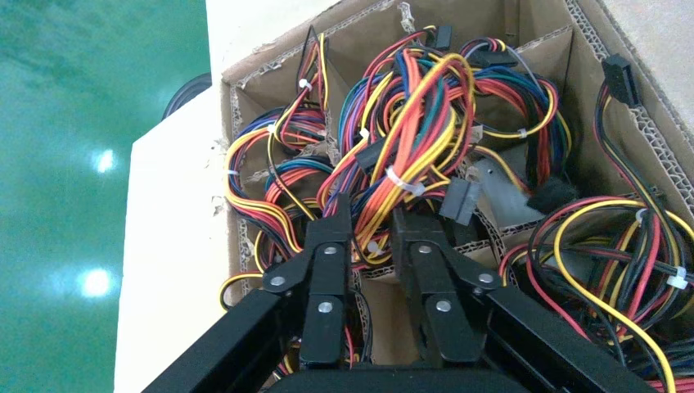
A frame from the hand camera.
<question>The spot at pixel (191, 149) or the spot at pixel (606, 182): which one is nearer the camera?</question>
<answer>The spot at pixel (606, 182) is closer to the camera.</answer>
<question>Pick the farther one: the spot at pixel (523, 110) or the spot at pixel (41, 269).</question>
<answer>The spot at pixel (41, 269) is further away.</answer>
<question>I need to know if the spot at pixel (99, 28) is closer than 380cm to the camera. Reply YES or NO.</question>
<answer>YES.</answer>
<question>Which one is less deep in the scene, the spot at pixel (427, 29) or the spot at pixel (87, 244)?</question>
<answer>The spot at pixel (427, 29).</answer>
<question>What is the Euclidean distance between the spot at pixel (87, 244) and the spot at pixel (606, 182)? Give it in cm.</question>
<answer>They're about 218.6cm apart.</answer>
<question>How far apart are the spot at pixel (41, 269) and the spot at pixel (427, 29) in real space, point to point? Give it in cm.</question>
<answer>Just about 237.8cm.</answer>
